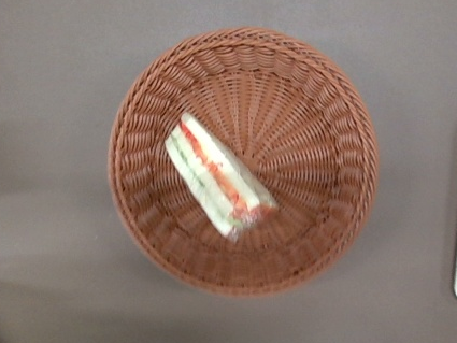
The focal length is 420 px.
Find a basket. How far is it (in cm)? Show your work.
Pixel: (276, 101)
Edge pixels: (109, 161), (377, 161)
Span in pixels = 377 - 109 = 268 px
Actual span: about 29.0 cm
Distance = focal length * actual span / span in pixels = 420 * 29.0 / 268 = 45.4 cm
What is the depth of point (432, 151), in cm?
50.4
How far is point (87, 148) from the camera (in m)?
0.497
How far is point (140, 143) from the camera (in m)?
0.469
